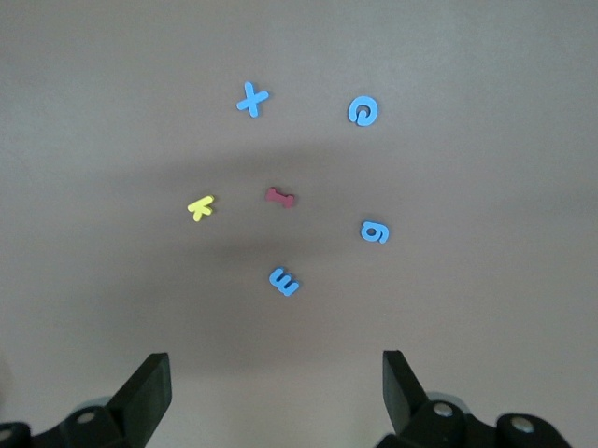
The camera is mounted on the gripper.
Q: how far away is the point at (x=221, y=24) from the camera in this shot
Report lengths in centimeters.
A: The range from the camera to the point at (x=221, y=24) is 38.1 centimeters.
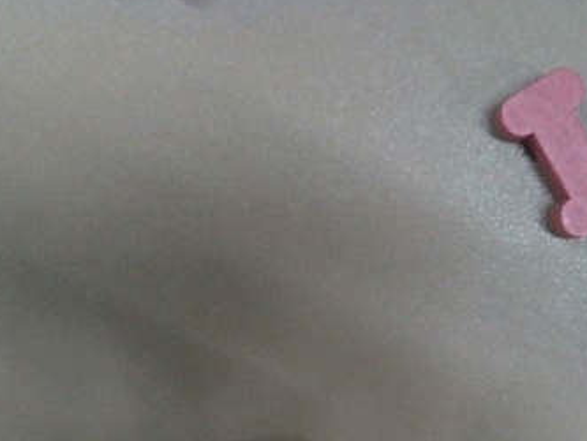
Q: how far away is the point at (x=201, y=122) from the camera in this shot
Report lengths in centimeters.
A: The range from the camera to the point at (x=201, y=122) is 14.9 centimeters.
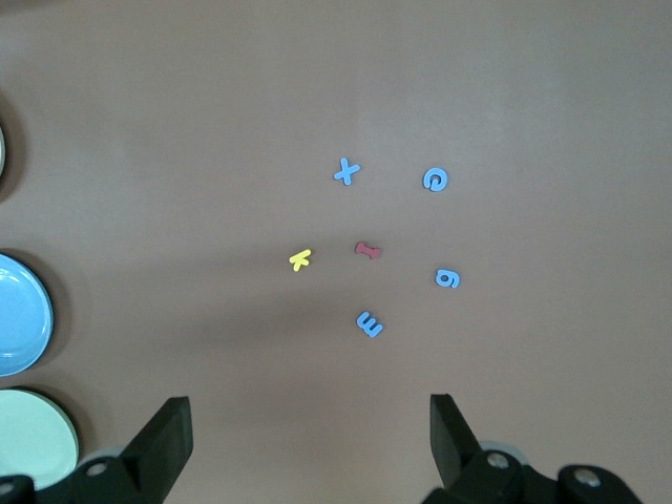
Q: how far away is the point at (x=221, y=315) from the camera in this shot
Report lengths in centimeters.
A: The range from the camera to the point at (x=221, y=315) is 61.4 centimeters.
